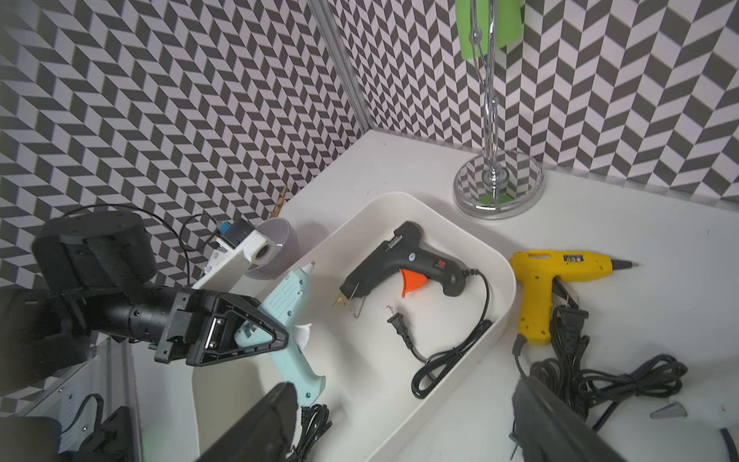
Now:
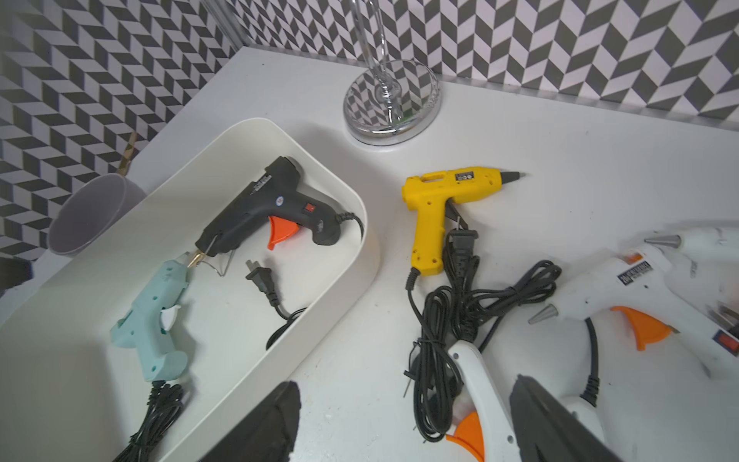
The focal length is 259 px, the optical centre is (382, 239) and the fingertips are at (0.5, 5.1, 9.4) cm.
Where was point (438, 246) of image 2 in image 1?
[546, 319]
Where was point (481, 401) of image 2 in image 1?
out of view
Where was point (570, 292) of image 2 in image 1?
[702, 395]
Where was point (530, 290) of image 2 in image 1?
[651, 382]
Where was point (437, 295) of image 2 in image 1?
[544, 367]
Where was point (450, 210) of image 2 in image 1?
[557, 287]
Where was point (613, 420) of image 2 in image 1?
out of view
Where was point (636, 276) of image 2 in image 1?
out of view
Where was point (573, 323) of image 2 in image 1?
[705, 429]
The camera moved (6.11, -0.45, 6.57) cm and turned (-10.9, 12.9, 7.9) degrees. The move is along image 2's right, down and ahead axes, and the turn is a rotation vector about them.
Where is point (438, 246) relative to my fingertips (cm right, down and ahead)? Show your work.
Same point in image 1: (546, 319)
Lens distortion: small
With the camera's turn undone = (546, 319) rotated by (10.9, -12.9, -7.9) degrees = (475, 246)
Parallax in x = 475 - 438 = 37 px
Pixels from centre = 475 - 382 = 93 px
Depth = (focal length × move right - pixels from centre × move ahead) / parallax = (259 × 6.11 - 93 × 6.57) / 37 = (1582.49 - 611.01) / 37 = 971.48 / 37 = 26.3 cm
Right of the camera = (x - centre x) × depth / focal length = (438 - 382) × 26.3 / 259 = 5.7 cm
Down from the camera = (y - centre y) × depth / focal length = (246 - 239) × 26.3 / 259 = 0.7 cm
From the fingertips = (right, down, depth) - fingertips = (5.7, 0.7, 26.3) - (0.5, 5.1, 9.4) = (5.2, -4.4, 16.9) cm
Would closing now pinch that exact spot? no
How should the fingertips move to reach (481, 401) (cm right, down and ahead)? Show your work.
Same point in image 1: out of view, so can't triangulate
Estimated depth ≈ 20.4 cm
Right of the camera ≈ 7.8 cm
Down from the camera ≈ 12.0 cm
From the fingertips = (right, down, depth) - fingertips = (7.8, 12.0, 20.4) - (0.5, 5.1, 9.4) = (7.3, 6.9, 11.0) cm
Would closing now pinch that exact spot? no
